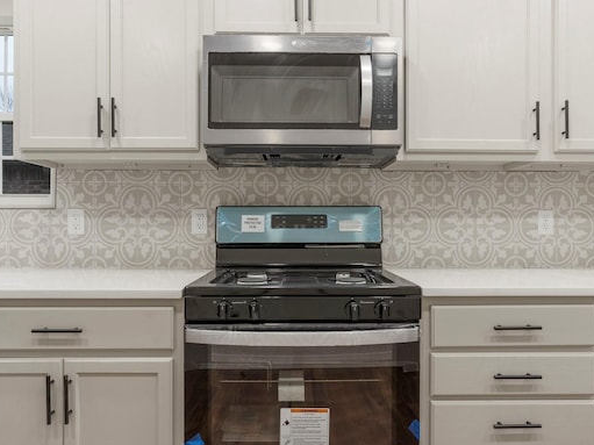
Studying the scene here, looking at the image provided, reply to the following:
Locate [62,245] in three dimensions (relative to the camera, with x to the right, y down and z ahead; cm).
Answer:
(-114, 11, 221)

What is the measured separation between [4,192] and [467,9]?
230 cm

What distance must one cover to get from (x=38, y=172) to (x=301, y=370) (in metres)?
1.66

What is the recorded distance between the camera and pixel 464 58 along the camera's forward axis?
186 cm

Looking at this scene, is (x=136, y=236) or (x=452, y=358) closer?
(x=452, y=358)

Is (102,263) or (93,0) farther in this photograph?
(102,263)

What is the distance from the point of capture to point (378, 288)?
1.57 metres

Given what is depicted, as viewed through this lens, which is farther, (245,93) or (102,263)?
(102,263)

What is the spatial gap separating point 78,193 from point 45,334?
2.83 ft

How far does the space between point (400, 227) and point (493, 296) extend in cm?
70

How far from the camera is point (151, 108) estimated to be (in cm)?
184

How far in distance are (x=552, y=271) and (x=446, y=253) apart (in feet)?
1.59

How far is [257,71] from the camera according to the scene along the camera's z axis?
1.76 m

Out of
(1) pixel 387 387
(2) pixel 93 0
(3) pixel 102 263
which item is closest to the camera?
(1) pixel 387 387

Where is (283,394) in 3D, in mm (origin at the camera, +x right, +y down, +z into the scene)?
(-47, 586, 1533)

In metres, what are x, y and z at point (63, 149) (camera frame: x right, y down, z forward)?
(-0.94, -0.30, 1.84)

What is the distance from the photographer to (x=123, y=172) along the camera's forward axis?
7.21 ft

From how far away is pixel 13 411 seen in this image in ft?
5.07

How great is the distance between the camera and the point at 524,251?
2.22 meters

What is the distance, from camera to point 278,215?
2121 mm

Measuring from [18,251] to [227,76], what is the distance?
1369mm

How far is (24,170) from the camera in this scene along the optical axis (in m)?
2.27

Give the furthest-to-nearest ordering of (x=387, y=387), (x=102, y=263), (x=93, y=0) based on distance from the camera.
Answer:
(x=102, y=263) → (x=93, y=0) → (x=387, y=387)
